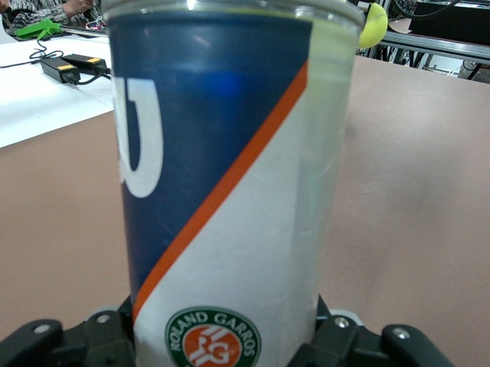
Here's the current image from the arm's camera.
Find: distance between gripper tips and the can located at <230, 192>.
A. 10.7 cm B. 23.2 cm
A.
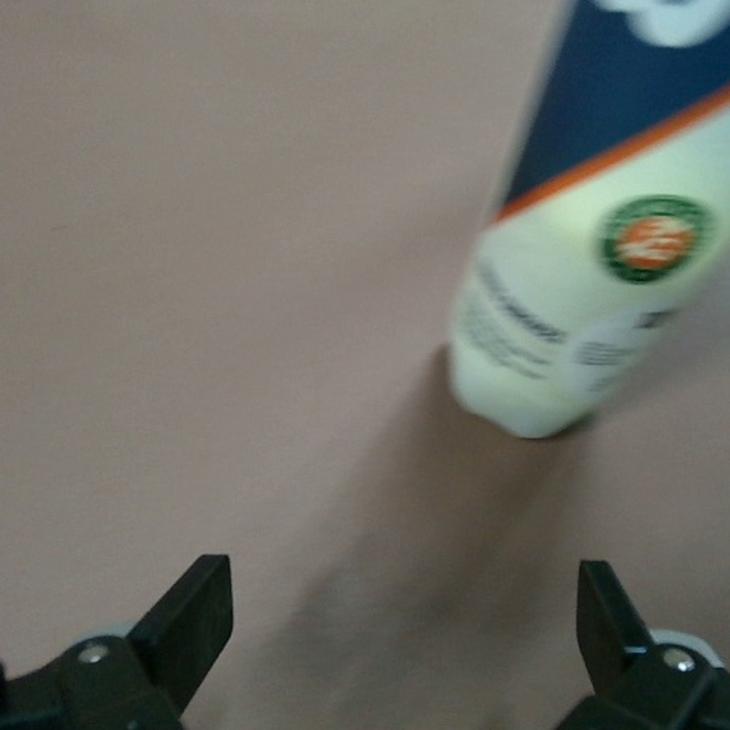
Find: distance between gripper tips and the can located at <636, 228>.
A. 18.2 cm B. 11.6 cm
B.
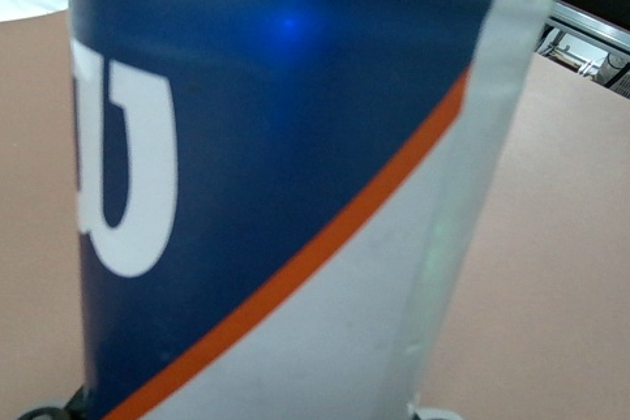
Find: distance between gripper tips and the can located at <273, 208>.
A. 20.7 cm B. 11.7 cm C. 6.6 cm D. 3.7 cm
B.
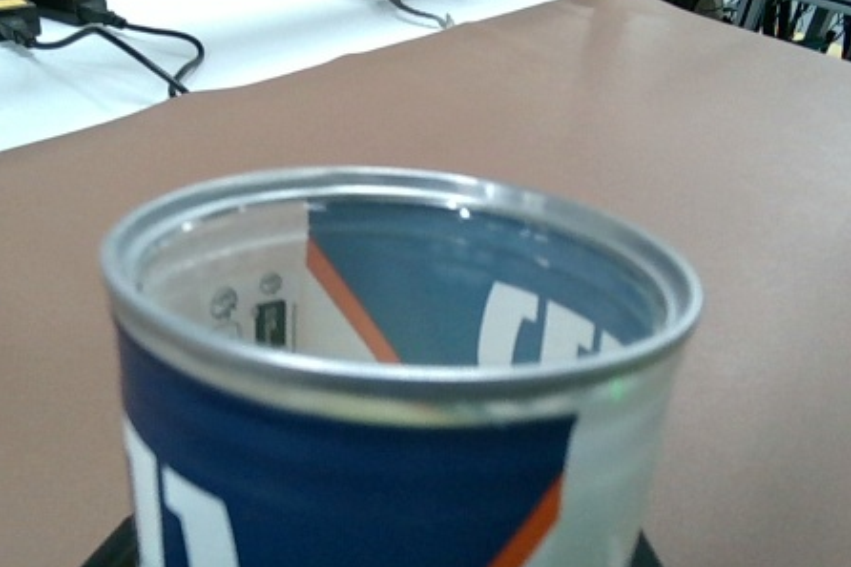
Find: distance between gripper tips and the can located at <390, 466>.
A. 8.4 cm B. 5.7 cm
A.
